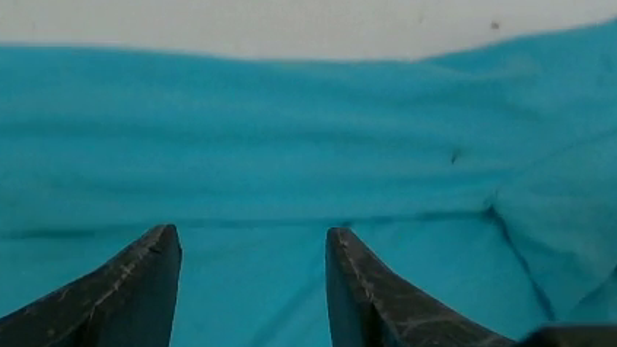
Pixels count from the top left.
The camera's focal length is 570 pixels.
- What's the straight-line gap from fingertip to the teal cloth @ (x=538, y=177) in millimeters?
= 271
